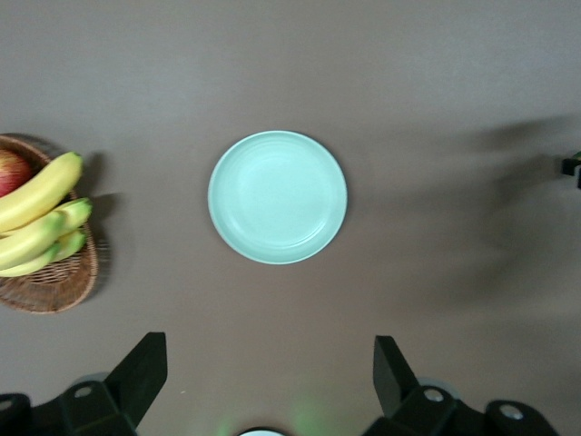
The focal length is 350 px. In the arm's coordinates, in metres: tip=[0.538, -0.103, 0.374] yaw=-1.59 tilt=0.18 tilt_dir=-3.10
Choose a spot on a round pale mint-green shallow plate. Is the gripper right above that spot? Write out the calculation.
Round pale mint-green shallow plate: pixel (277, 191)
Going straight down, the gripper lands at: (283, 195)
Error right in the image ≈ -0.009 m
Error up in the image ≈ 0.007 m
Image right, in the arm's axes = (cos(yaw), sin(yaw)) = (cos(-1.59), sin(-1.59)) = (-0.019, -1.000)
Image up, in the arm's axes = (-sin(yaw), cos(yaw)) = (1.000, -0.019)
Move = error right · image right + error up · image up = -0.009 · (-0.019, -1.000) + 0.007 · (1.000, -0.019) = (0.007, 0.009) m
Goal = tip + move = (0.538, -0.103) + (0.007, 0.009) = (0.545, -0.094) m
Distance to move = √(0.007² + 0.009²) = 0.011 m
Lined up (within 0.02 m)? 0.011 < 0.02, so yes
